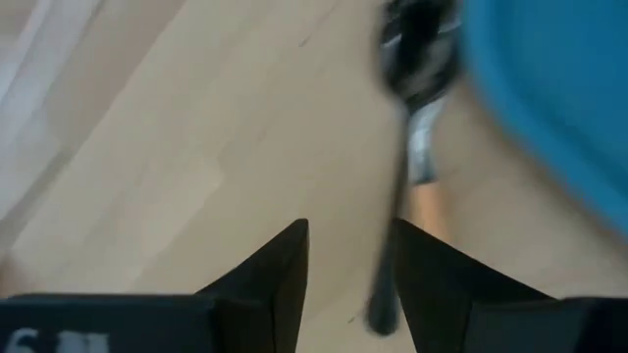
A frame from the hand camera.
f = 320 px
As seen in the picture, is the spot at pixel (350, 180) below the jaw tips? No
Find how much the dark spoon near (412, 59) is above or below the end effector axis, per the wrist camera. 58 millimetres up
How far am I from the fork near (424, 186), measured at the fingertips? 68 millimetres
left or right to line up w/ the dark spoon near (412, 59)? Right
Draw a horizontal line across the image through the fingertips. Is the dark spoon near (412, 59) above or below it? Above
